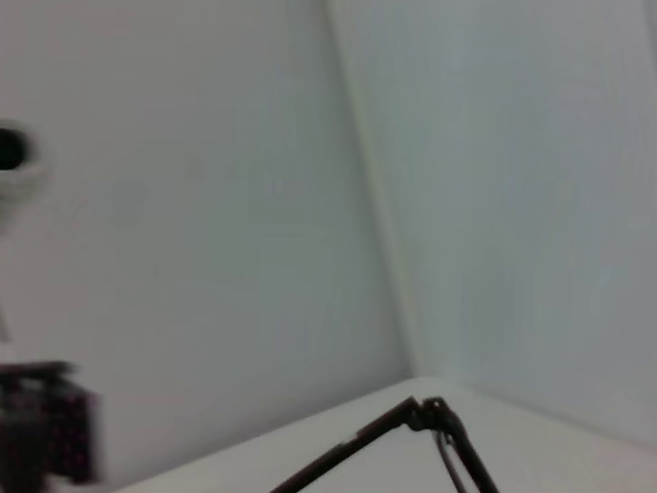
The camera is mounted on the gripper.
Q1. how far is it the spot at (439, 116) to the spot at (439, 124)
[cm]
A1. ~0.8 cm

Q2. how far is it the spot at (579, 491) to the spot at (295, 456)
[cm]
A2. ~27.6 cm

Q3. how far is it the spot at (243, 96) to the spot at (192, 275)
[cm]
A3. ~17.9 cm

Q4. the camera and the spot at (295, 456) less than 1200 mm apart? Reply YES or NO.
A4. YES

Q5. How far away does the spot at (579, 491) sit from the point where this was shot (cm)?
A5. ~52.9 cm

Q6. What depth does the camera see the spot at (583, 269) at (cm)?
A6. ~57.9 cm

